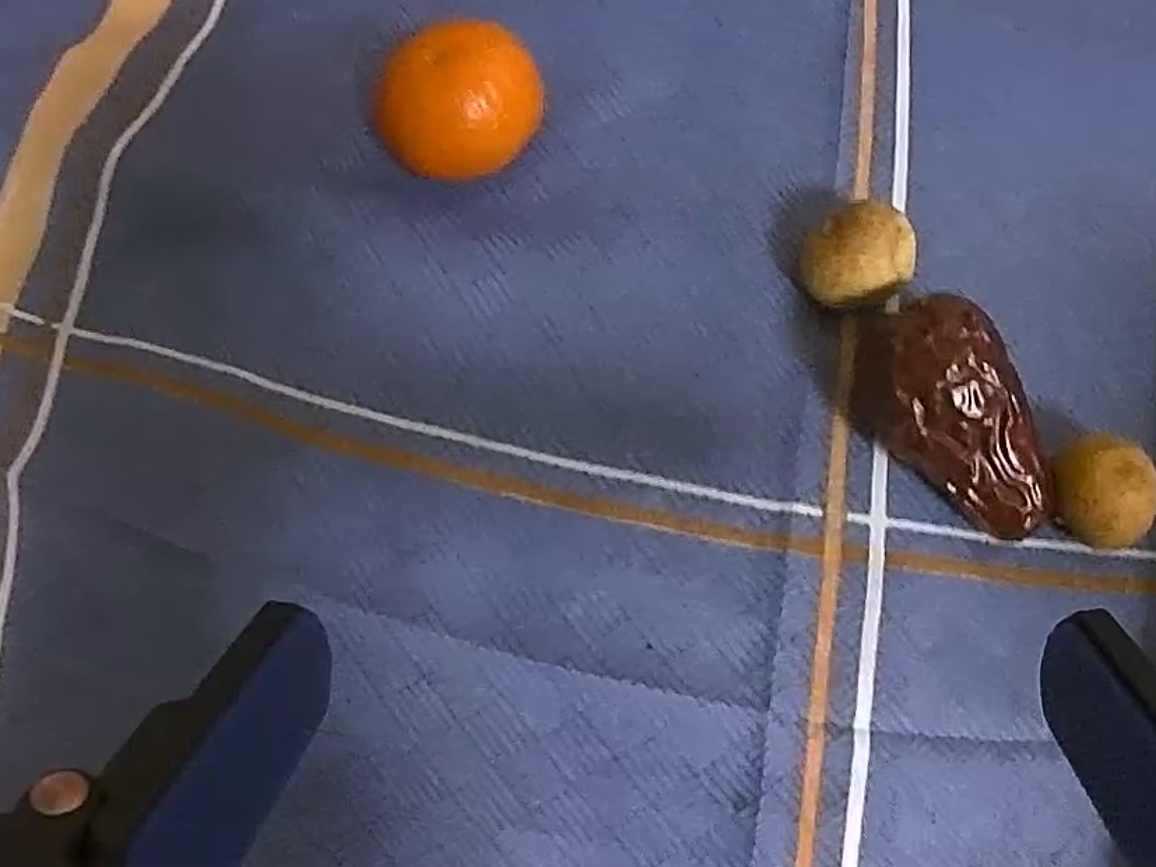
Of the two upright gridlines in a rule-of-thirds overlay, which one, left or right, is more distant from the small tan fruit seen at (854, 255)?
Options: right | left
left
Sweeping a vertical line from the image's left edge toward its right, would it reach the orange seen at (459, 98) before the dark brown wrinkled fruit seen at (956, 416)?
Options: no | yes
yes
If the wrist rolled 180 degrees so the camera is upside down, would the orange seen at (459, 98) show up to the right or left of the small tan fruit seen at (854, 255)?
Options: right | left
right
